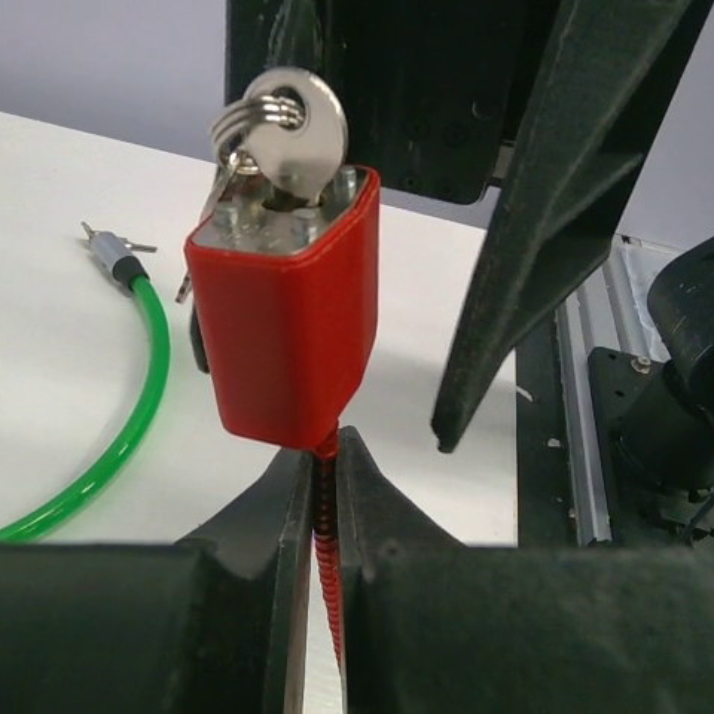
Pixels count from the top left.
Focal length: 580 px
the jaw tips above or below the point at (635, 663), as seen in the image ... above
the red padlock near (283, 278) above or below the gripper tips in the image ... above
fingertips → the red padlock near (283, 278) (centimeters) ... 8.2
